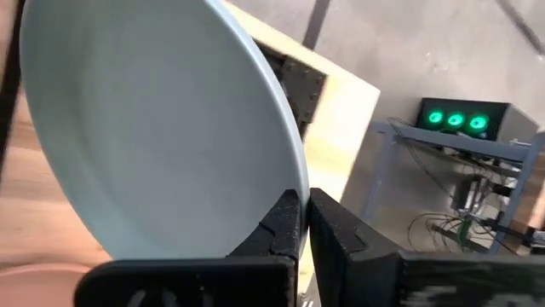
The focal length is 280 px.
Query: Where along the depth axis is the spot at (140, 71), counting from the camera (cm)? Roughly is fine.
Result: 12
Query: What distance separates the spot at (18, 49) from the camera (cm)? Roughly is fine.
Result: 21
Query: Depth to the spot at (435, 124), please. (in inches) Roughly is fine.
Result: 64
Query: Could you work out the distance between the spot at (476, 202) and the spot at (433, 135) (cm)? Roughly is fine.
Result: 106
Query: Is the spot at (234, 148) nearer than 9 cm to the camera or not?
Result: no
